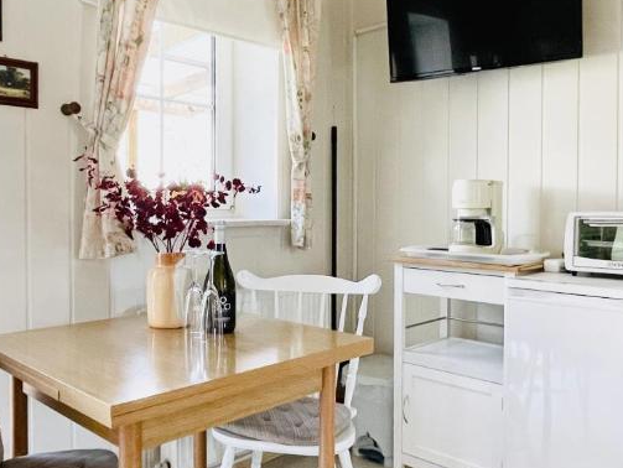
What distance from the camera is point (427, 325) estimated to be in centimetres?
282

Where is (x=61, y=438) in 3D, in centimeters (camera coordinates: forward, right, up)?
(214, -90, -73)

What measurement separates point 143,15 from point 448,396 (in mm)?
1866

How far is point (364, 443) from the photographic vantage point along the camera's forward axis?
2.79 metres

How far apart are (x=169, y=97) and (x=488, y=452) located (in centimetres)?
195

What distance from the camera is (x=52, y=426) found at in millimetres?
2109

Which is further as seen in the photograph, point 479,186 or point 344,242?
point 344,242

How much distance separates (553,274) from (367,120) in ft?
4.63

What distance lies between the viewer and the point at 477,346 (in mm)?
2606

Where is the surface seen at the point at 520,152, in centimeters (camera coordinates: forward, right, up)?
(262, 92, 36)

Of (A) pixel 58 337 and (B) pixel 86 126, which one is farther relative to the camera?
(B) pixel 86 126

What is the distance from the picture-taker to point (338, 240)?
3188 mm

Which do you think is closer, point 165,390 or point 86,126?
point 165,390

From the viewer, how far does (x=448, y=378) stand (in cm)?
234

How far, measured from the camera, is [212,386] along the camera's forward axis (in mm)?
1328

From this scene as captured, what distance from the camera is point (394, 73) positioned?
9.23 ft

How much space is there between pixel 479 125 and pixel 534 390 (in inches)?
50.2

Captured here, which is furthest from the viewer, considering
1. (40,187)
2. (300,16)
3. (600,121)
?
(300,16)

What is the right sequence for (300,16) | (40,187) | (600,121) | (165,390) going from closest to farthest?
(165,390) → (40,187) → (600,121) → (300,16)

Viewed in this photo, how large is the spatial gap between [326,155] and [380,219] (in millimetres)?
446

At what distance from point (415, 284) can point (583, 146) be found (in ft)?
2.94

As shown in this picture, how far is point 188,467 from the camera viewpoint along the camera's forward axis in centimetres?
240

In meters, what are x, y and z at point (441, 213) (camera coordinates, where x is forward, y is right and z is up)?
(2.88, 0.63, 0.10)
